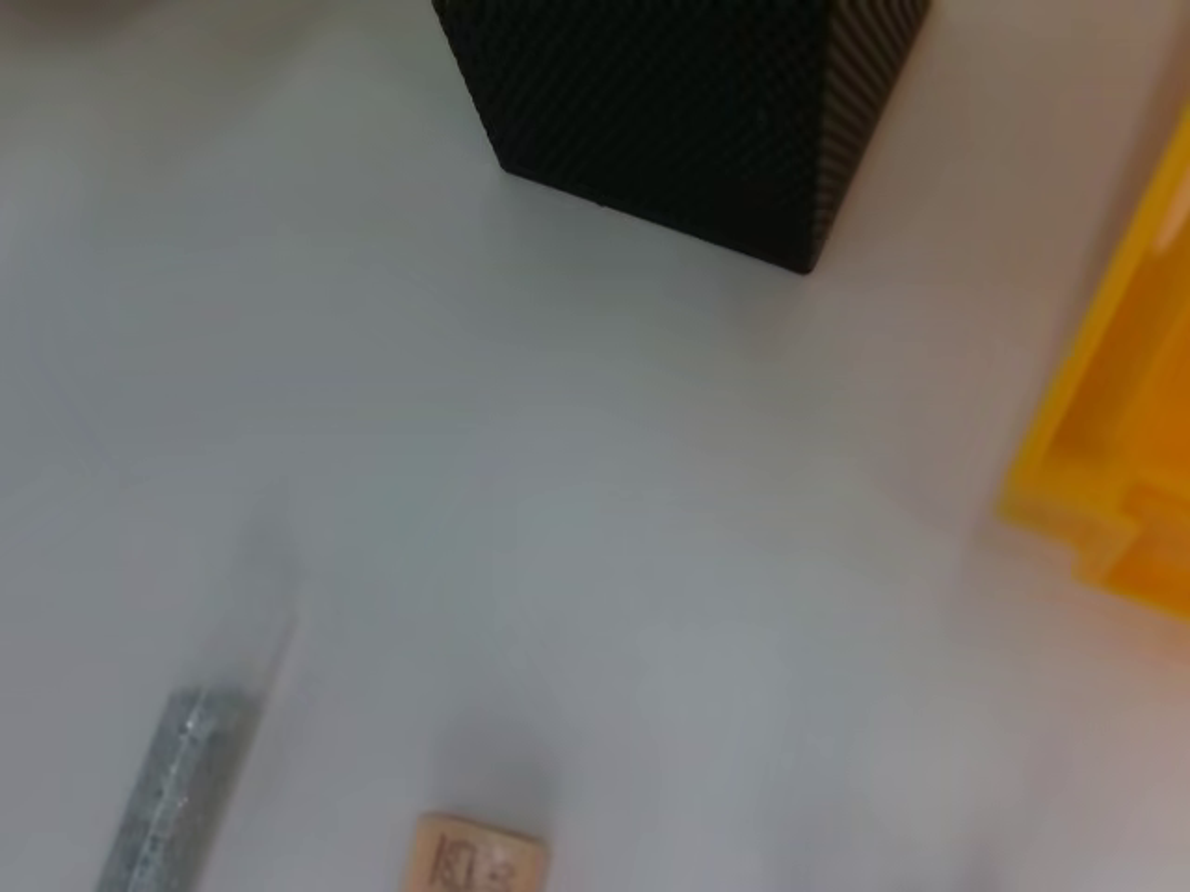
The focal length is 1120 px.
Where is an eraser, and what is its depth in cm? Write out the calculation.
Pixel: (476, 859)
Edges: (409, 852), (549, 852)
Size in pixels = 549 - 409 = 140 px
Real size ≈ 2.3 cm
Distance = focal length · real size / size in pixels = 1120 · 2.3 / 140 = 18.4 cm
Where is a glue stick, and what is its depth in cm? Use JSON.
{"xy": [188, 788], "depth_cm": 19.6}
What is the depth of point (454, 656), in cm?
20.8
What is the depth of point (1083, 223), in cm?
21.6
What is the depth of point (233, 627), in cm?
21.6
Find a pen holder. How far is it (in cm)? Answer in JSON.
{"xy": [688, 95], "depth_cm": 18.2}
